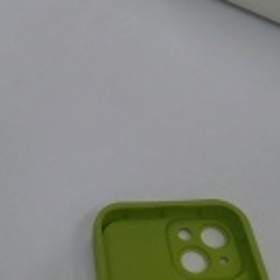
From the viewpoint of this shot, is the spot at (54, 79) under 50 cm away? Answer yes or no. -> Yes
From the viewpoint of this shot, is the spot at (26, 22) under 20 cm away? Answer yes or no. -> No
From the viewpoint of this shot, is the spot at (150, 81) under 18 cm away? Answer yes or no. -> No
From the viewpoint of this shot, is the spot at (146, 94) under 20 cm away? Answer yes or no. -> No
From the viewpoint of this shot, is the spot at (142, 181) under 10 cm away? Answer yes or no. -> No
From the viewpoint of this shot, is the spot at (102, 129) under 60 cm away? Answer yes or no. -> Yes
